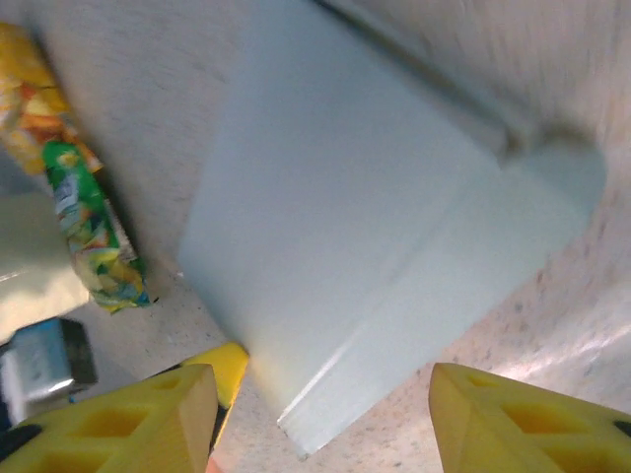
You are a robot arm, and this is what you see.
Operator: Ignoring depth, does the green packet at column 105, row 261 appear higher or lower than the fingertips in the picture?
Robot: Higher.
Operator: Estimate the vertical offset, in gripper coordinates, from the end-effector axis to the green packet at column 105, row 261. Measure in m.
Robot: 0.092 m down.
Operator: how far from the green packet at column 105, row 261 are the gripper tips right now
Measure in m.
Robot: 0.303 m.
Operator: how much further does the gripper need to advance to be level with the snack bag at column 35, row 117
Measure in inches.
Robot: 10.9 in.
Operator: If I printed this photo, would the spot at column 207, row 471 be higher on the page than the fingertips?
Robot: No.
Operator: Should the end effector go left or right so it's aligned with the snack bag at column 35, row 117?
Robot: Left.
